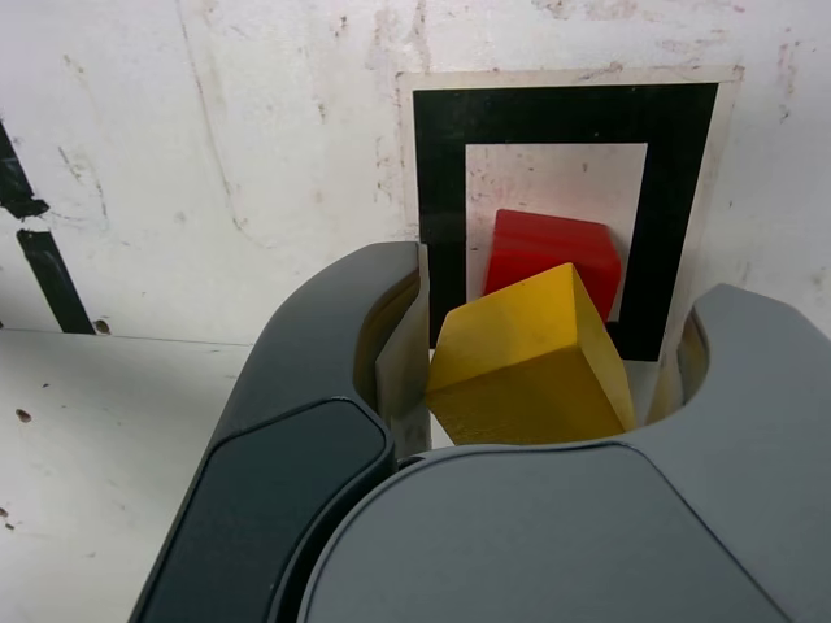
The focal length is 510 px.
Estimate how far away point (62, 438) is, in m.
0.304
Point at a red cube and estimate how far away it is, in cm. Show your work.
Position in the image: (553, 253)
Edges: (492, 251), (620, 276)
Span in the image = √((620 − 492)² + (276 − 251)²) = 130 px
True span ≈ 4.0 cm
Distance = focal length × true span / span in the image = 510 × 4.0 / 130 = 15.7 cm
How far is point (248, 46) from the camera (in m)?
0.173
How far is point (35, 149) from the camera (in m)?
0.208
